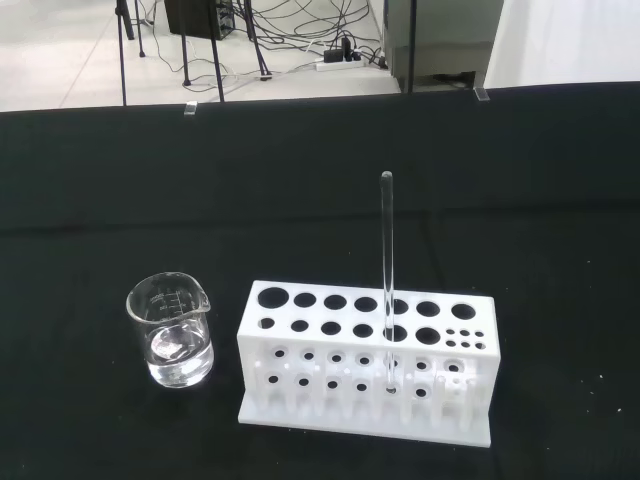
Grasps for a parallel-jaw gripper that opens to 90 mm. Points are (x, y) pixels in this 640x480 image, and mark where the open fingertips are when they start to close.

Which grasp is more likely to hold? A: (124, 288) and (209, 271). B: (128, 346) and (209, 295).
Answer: B

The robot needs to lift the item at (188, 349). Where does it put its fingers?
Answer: [[122, 331], [217, 302]]

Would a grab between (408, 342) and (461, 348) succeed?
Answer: No

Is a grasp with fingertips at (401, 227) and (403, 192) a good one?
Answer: Yes

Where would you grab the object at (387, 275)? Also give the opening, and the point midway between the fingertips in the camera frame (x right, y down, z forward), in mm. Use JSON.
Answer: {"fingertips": [[367, 218], [370, 196]], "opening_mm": 27, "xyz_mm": [35, -26, 461]}

